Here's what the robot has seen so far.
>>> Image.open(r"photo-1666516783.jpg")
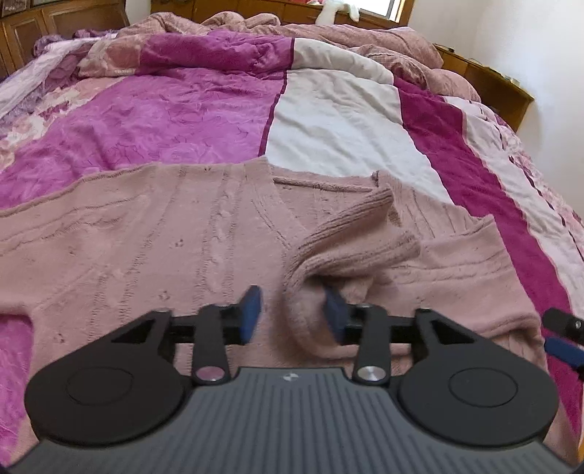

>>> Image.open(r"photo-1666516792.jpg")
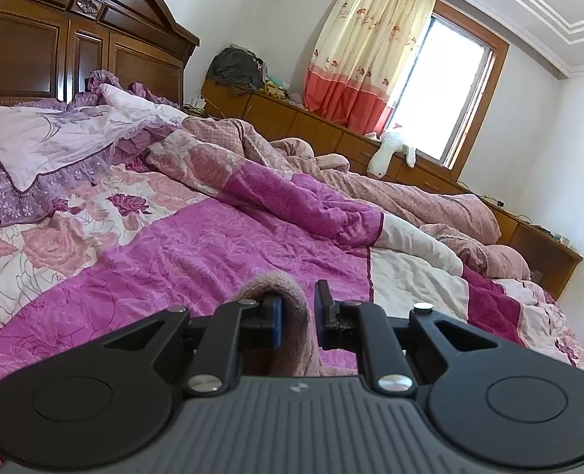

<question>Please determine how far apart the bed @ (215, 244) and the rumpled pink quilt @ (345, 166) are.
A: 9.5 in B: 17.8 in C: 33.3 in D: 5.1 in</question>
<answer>C: 33.3 in</answer>
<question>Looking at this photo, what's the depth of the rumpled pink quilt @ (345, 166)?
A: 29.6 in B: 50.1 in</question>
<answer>B: 50.1 in</answer>
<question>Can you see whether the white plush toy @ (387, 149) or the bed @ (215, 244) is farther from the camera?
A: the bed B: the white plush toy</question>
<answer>B: the white plush toy</answer>
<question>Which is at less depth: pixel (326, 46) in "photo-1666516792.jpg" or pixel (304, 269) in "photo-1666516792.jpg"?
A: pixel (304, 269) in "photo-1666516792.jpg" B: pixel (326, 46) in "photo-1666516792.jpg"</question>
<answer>A: pixel (304, 269) in "photo-1666516792.jpg"</answer>
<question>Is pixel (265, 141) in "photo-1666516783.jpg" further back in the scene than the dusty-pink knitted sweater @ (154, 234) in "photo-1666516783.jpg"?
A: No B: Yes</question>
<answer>B: Yes</answer>
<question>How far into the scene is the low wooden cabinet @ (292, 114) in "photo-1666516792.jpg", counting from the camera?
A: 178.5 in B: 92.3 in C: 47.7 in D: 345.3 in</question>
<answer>B: 92.3 in</answer>
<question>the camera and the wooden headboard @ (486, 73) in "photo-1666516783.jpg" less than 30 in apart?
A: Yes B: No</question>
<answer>B: No</answer>
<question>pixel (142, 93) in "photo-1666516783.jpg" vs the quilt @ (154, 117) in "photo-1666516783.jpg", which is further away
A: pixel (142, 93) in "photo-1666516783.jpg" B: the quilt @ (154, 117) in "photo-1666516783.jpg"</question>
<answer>A: pixel (142, 93) in "photo-1666516783.jpg"</answer>
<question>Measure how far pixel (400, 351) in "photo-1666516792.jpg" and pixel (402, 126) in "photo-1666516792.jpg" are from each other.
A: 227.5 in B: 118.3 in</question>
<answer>B: 118.3 in</answer>
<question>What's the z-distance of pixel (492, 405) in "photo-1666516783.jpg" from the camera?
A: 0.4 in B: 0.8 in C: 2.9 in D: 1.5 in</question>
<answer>D: 1.5 in</answer>
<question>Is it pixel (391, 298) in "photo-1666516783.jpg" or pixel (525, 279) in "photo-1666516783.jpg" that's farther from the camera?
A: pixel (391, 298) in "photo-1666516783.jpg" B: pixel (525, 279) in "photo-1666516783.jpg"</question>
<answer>B: pixel (525, 279) in "photo-1666516783.jpg"</answer>
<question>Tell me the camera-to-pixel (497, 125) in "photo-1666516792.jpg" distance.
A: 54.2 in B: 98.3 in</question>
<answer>B: 98.3 in</answer>
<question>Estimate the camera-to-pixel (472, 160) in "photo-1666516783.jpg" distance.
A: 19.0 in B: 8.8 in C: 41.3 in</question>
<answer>A: 19.0 in</answer>
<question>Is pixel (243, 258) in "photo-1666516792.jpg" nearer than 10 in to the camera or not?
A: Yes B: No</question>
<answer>B: No</answer>
